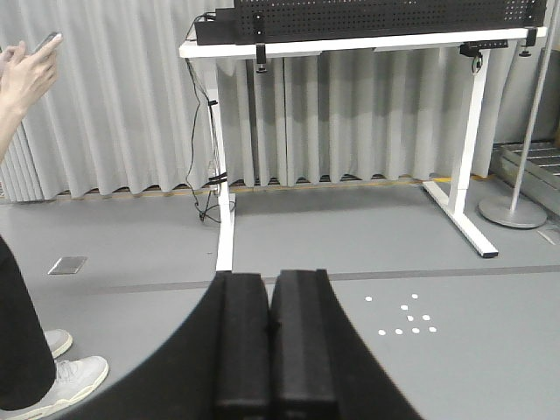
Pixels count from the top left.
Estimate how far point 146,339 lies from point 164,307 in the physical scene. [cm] 14.9
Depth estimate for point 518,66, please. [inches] 88.2
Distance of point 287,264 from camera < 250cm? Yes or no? Yes.
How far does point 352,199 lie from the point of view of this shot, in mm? 2188
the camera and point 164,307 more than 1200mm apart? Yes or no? Yes.
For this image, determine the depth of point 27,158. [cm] 218.6
